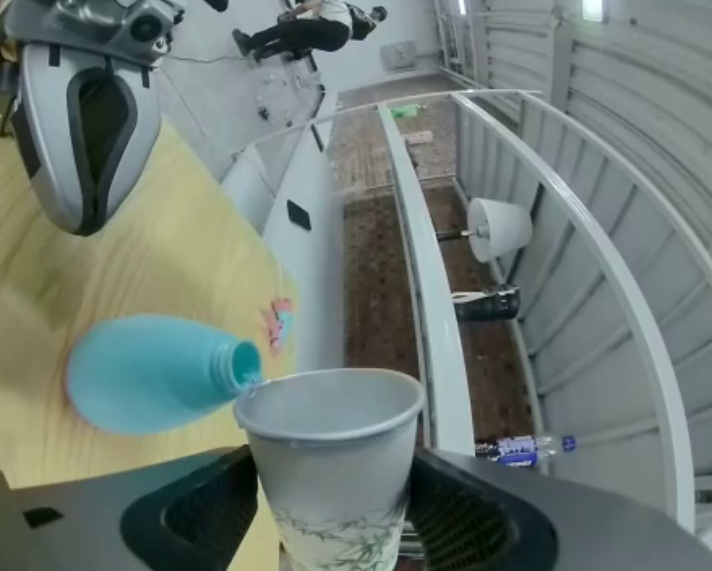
Is the distance from the camera to the spot at (x=547, y=344) greater than the distance to the container at (x=154, y=372)? Return a boolean.
=> true
